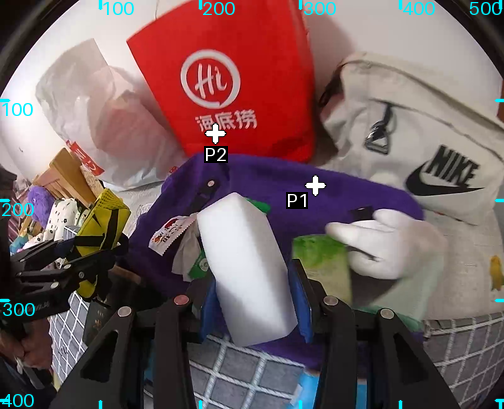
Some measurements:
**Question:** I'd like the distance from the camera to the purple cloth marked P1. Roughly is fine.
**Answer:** 243mm

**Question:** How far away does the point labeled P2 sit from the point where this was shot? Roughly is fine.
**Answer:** 268mm

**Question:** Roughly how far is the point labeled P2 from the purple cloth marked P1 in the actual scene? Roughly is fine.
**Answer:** 164mm

